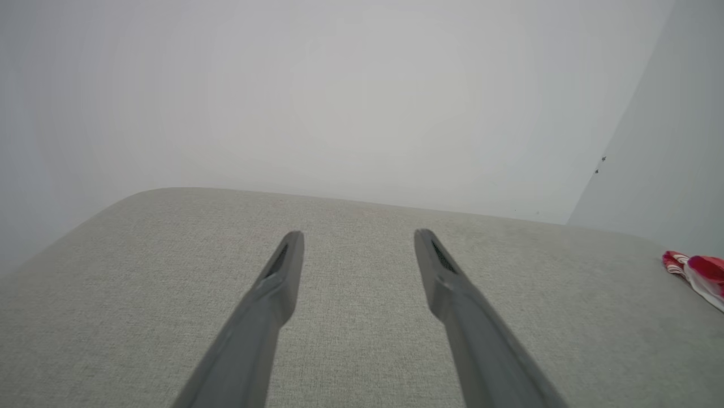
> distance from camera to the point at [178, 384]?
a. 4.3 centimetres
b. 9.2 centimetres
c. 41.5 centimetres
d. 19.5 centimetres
d
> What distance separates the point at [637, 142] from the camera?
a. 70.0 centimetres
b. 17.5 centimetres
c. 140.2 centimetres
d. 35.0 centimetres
a
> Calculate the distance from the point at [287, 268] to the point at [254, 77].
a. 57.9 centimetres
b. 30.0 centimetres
a
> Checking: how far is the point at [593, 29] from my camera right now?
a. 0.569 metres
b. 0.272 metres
a
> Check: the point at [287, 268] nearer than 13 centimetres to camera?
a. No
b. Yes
b
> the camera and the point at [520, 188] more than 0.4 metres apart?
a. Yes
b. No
a
